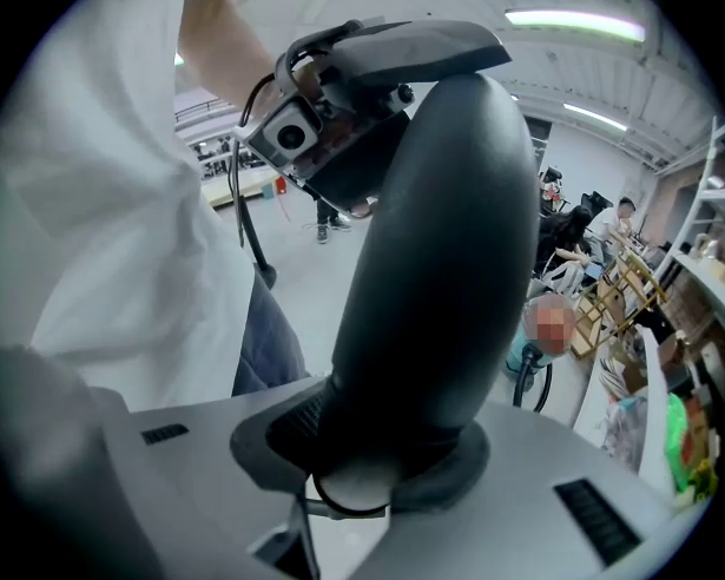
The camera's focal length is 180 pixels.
i need the depth for the smooth curved end tube located at 442,257
Measure in mm. A rough figure will do.
Approx. 52 mm

Please give distance of the smooth curved end tube located at 442,257 from the point at 435,262. Measure in mm. A rough figure will do.
Approx. 3 mm

Find the depth of the point at 522,338. Measure in mm. A rough figure will do.
Approx. 640 mm

